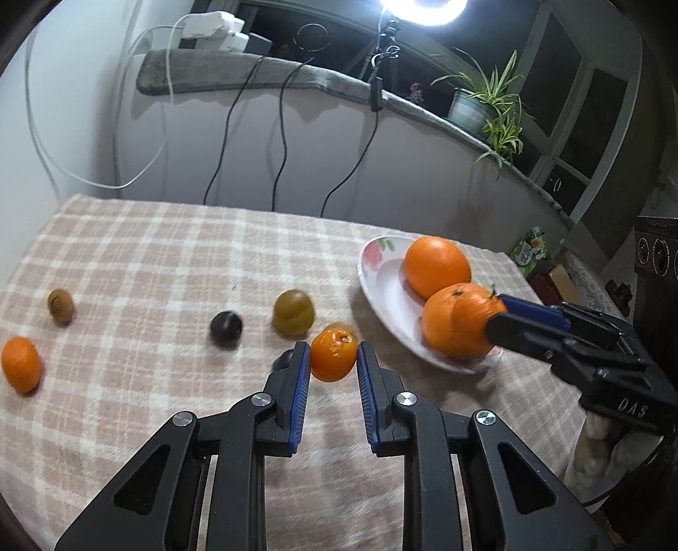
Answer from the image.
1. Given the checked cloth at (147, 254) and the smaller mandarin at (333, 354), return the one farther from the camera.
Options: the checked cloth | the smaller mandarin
the checked cloth
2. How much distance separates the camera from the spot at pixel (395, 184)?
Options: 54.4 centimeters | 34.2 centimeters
54.4 centimeters
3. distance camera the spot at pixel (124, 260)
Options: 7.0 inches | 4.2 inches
7.0 inches
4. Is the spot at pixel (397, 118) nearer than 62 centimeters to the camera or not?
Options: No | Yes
Yes
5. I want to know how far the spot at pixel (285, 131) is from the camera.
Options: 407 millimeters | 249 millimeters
407 millimeters
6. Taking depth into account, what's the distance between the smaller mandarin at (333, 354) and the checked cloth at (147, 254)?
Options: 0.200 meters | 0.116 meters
0.200 meters
